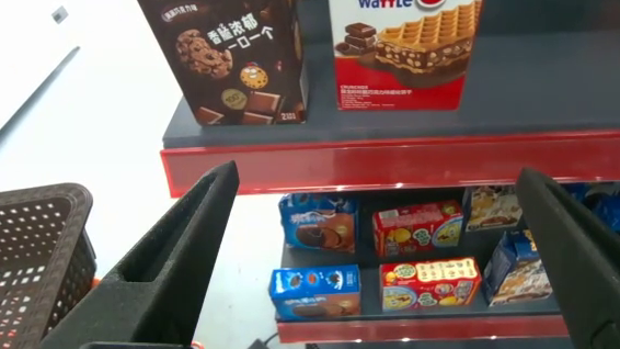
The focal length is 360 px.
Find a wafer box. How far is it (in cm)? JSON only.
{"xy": [403, 45], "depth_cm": 22.9}
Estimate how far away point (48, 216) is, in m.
0.32
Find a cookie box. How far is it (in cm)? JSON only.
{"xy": [228, 51], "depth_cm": 21.8}
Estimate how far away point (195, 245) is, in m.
0.09
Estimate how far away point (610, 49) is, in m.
0.33
